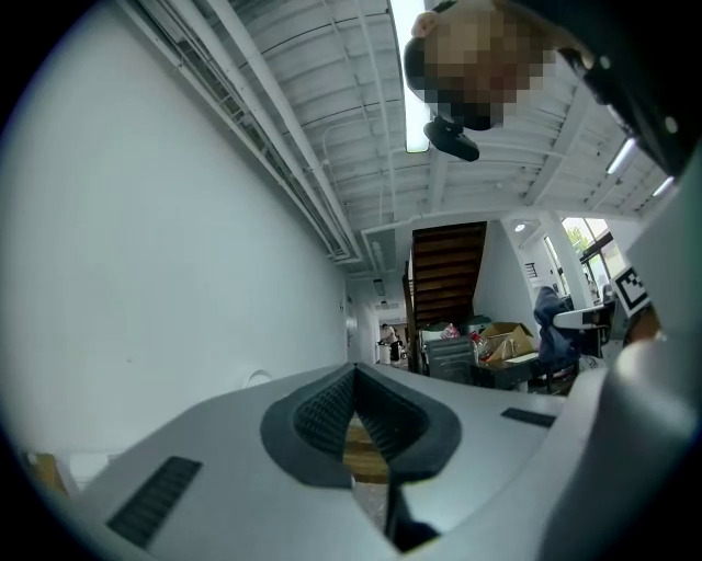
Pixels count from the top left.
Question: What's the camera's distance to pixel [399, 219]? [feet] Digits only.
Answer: 7.0

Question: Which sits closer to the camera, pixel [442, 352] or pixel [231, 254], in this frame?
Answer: pixel [231, 254]

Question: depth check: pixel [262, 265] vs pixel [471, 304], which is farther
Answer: pixel [471, 304]

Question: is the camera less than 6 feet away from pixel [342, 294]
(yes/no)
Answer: no

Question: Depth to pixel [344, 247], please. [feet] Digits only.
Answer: 7.8

